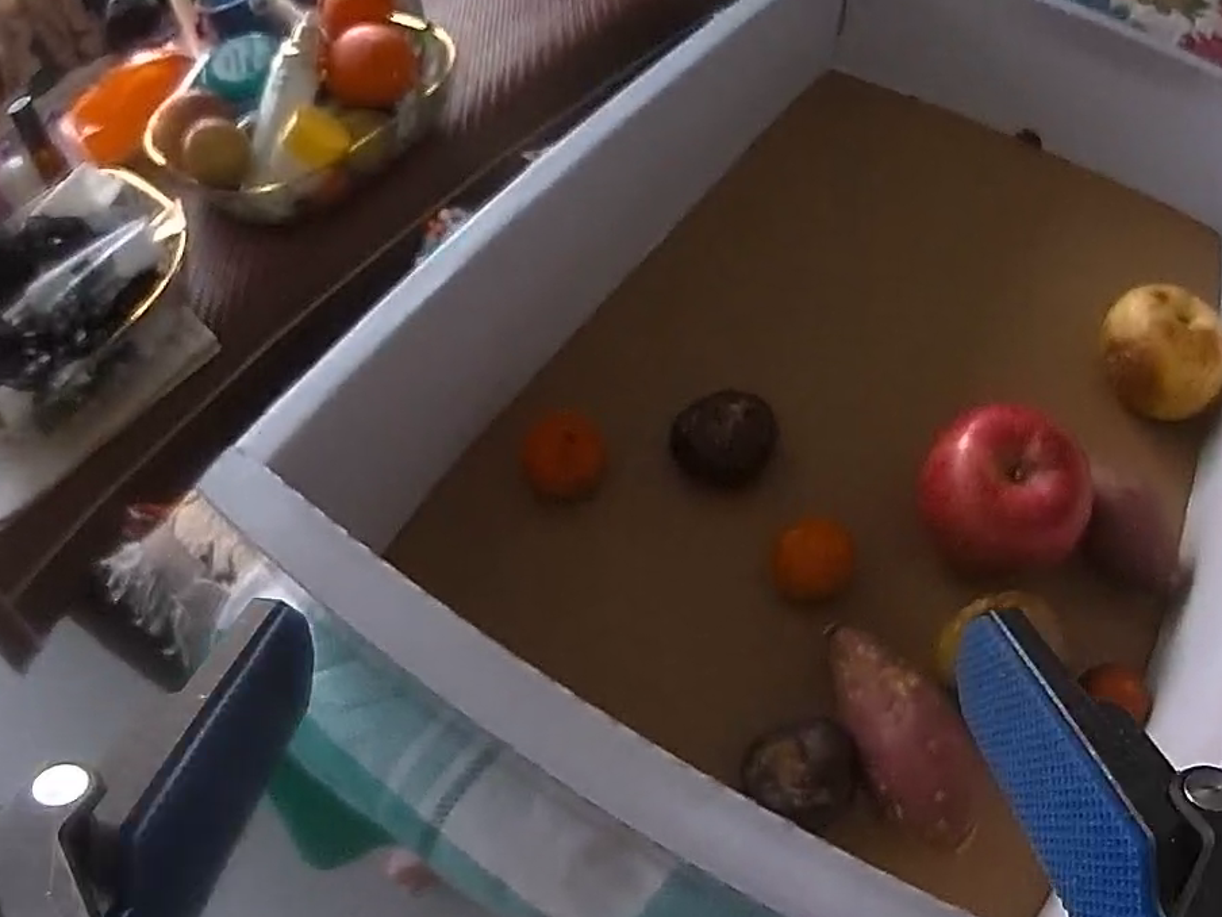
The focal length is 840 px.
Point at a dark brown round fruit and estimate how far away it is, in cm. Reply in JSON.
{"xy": [725, 430], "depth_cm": 32.3}
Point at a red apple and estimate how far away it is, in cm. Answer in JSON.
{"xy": [1003, 486], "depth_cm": 27.0}
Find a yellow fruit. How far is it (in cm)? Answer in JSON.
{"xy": [1168, 352], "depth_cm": 31.4}
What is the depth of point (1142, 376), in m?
0.327
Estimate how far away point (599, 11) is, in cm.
75.4
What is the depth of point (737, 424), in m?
0.324
